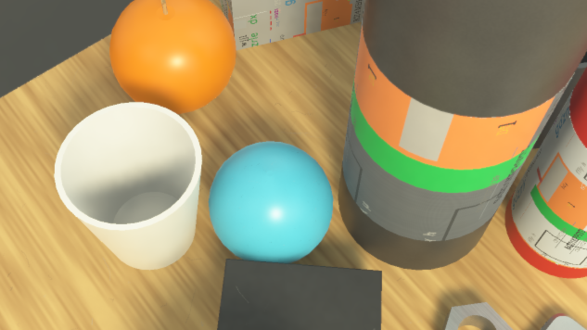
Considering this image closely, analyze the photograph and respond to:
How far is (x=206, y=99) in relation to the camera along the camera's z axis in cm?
44.0

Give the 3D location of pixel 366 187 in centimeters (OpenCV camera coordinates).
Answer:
(3.6, 1.1, 37.0)

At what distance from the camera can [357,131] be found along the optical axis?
0.35 metres

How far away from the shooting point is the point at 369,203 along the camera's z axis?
379mm

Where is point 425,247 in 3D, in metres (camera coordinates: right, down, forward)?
(0.069, 0.043, 0.392)

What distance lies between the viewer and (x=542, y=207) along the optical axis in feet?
1.25

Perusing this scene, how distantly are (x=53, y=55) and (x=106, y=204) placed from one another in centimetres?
93.9

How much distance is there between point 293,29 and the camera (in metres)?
0.49

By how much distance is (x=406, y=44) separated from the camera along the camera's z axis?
0.27 m

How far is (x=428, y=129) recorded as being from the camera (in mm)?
299

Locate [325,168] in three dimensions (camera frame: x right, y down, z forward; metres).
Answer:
(0.019, 0.002, 0.451)

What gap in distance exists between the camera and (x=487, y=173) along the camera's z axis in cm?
32.6

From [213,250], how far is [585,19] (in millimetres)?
246

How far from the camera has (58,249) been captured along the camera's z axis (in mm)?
422
